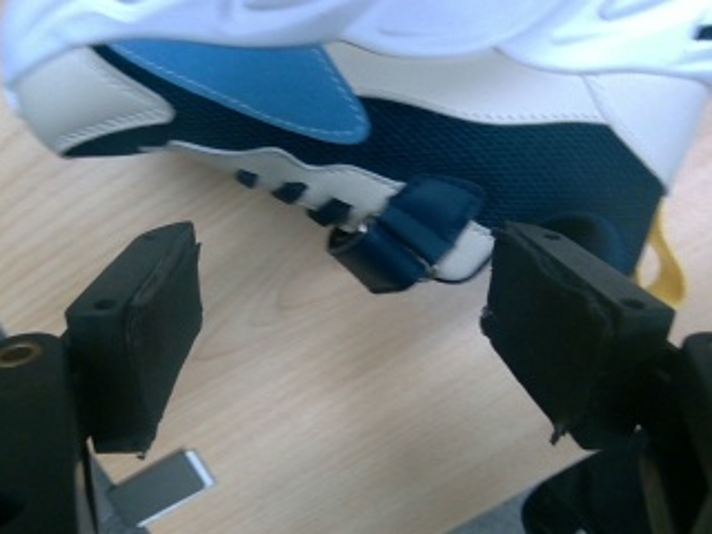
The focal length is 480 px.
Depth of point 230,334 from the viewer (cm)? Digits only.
21.2
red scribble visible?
Nope
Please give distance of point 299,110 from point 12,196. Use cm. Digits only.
16.8
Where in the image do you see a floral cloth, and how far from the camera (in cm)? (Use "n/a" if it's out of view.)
n/a
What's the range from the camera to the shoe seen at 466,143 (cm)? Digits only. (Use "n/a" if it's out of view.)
11.8
